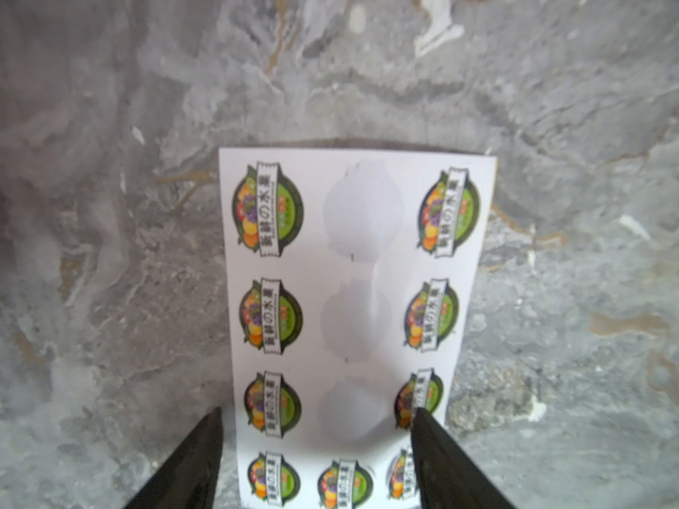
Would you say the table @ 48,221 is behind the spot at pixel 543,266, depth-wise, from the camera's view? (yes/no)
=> no
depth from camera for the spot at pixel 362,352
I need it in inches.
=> about 3.6in
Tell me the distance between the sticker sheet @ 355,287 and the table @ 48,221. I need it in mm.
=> about 83mm
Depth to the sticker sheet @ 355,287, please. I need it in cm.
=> about 8.5cm
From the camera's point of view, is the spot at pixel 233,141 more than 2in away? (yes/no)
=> yes
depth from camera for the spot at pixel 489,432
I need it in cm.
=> about 10.8cm
